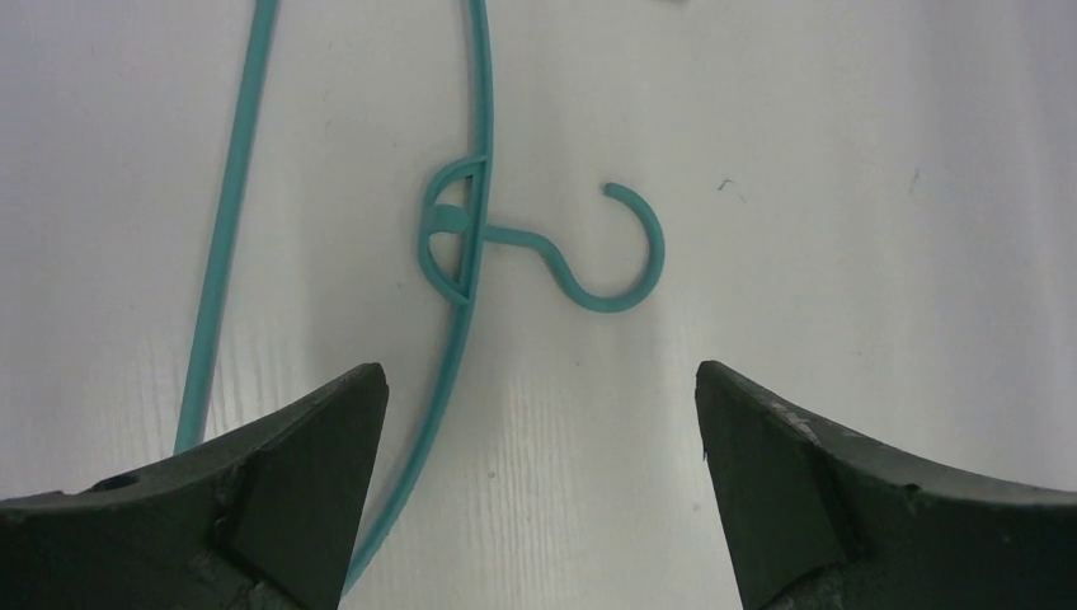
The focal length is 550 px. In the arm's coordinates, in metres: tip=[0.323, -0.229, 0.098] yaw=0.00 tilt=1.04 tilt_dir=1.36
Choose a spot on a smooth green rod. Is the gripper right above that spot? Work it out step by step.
Smooth green rod: at (222, 247)
Spot straight below the gripper: (475, 374)
Offset right in the image ≈ -0.095 m
Offset up in the image ≈ 0.047 m
Image right, in the arm's axes = (cos(yaw), sin(yaw)) = (cos(0.00), sin(0.00)) = (1.000, 0.000)
Image up, in the arm's axes = (-sin(yaw), cos(yaw)) = (0.000, 1.000)
Move = offset right × image right + offset up × image up = -0.095 × (1.000, 0.000) + 0.047 × (0.000, 1.000) = (-0.095, 0.047) m
Goal = tip + move = (0.323, -0.229) + (-0.095, 0.047) = (0.228, -0.182) m
Distance to move = √((-0.095)² + 0.047²) = 0.106 m
Lined up (within 0.02 m)? 0.106 ≥ 0.02, so no
